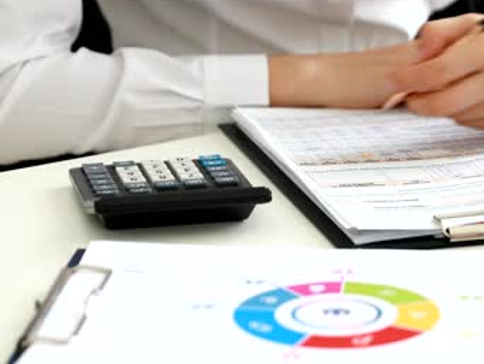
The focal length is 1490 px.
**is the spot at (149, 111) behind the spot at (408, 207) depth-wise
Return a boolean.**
True

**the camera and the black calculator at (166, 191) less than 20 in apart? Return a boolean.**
False

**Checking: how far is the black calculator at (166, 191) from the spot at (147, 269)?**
4.7 in

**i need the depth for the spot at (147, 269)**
30.2 in

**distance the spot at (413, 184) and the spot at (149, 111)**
12.0 in

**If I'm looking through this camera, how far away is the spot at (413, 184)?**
37.6 in

